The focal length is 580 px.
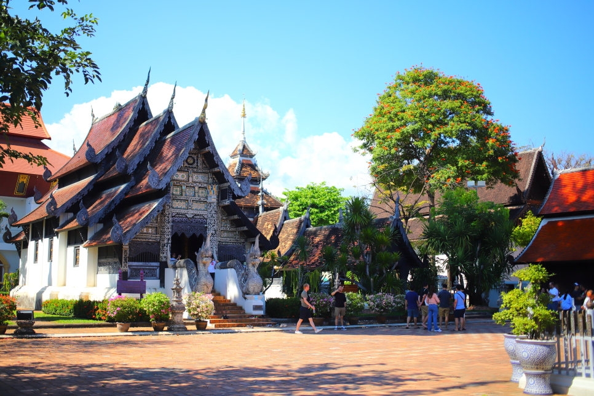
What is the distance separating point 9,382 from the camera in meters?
8.35

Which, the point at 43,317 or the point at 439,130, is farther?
the point at 439,130

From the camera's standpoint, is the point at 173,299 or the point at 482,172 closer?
the point at 173,299

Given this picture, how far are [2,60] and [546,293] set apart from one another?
8591mm

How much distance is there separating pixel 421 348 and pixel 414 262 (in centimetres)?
1332

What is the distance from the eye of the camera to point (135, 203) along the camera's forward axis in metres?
23.9

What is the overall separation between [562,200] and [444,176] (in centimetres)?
871

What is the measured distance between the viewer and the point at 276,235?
2522 centimetres

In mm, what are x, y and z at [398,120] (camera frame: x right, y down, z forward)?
(5765, -4433, 33156)

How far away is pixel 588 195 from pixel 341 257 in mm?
10085

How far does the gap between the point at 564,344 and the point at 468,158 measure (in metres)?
25.1

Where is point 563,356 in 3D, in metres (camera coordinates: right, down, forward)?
(3.79, 2.26, 8.27)

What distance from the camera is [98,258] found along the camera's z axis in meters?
23.2

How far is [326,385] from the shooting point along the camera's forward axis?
27.9 ft

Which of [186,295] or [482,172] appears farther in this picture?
[482,172]

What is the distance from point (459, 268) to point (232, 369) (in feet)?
65.0

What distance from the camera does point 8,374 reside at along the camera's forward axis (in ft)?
29.8

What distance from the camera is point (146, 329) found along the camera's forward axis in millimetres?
18703

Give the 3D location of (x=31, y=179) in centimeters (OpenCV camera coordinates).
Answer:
(-1938, -133, 4250)

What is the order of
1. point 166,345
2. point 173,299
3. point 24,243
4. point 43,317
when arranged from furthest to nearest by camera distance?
1. point 24,243
2. point 43,317
3. point 173,299
4. point 166,345

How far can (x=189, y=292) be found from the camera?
68.7 ft

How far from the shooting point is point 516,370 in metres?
8.58

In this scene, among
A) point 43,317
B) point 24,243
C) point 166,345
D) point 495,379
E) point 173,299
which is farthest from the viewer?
point 24,243
